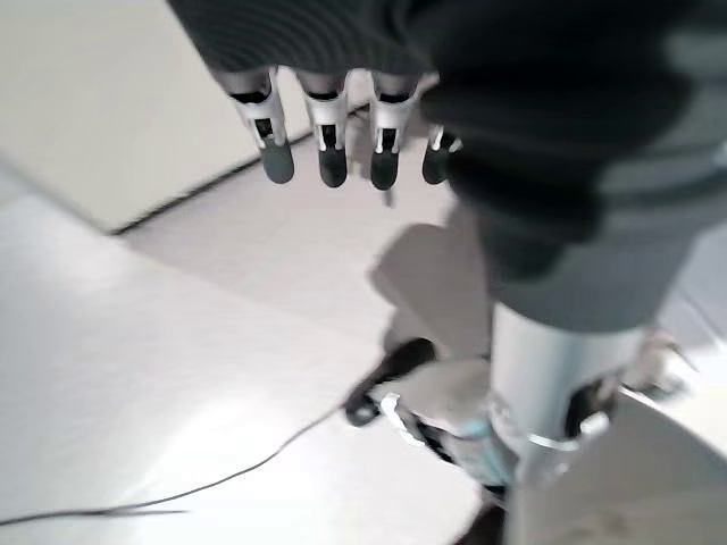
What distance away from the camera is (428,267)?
2.291 ft

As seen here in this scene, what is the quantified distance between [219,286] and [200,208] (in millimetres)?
155

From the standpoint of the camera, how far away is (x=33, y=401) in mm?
563

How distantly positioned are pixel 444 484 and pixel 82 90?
0.747 m

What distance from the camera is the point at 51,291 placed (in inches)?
23.72

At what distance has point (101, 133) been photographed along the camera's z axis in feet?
1.484

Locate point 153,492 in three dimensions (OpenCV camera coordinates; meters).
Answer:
(-0.321, 0.314, 0.561)

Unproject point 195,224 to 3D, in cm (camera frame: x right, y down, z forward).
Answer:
(-29.8, -13.4, 65.9)

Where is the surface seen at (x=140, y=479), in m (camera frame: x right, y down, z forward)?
(-0.342, 0.294, 0.561)

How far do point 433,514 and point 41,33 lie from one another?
0.792 metres

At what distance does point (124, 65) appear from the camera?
0.394m

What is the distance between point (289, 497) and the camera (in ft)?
1.887

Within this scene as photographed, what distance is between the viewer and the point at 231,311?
635 mm

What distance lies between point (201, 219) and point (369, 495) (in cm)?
57.7

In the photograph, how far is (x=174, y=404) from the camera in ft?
1.935

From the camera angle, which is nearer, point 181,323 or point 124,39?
point 124,39

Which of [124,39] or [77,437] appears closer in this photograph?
[124,39]

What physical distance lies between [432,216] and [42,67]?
23.35 inches

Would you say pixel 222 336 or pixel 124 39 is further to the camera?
pixel 222 336

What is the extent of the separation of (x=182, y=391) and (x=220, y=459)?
13.1 centimetres

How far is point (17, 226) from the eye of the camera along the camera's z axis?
0.615 m
